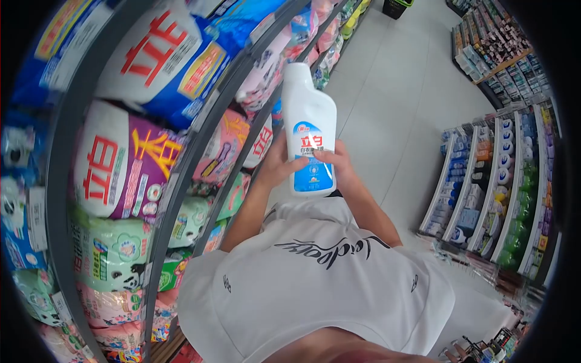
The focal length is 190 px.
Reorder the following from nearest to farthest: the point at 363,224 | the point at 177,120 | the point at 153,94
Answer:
the point at 153,94 < the point at 177,120 < the point at 363,224

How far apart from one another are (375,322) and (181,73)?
0.47 meters

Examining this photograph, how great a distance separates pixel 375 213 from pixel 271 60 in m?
0.52

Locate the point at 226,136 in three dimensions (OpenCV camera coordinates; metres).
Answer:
(-0.174, -0.153, 0.545)

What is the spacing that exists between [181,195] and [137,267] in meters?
0.24

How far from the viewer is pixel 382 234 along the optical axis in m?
0.38

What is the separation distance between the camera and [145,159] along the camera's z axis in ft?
0.98

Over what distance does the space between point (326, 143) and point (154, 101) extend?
0.33 metres

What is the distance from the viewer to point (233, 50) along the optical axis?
12.67 inches

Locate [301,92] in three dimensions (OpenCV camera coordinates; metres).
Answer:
(0.030, -0.154, 0.276)

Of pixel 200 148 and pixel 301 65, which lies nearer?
pixel 301 65

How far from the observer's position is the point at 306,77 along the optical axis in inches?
10.58

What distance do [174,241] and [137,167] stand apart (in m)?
0.45

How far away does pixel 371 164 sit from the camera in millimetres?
1510

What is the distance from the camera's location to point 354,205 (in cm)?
39.2

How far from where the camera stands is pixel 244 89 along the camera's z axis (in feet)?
1.49

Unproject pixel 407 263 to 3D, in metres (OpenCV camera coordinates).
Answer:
(0.190, 0.118, 0.219)

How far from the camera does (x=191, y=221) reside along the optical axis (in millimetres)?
635

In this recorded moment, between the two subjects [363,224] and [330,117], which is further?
[363,224]

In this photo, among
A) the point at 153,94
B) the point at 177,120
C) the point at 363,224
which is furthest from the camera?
the point at 363,224

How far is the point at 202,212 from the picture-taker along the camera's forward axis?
66.5 centimetres

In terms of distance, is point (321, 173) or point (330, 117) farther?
point (321, 173)

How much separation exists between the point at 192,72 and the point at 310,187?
32.0cm
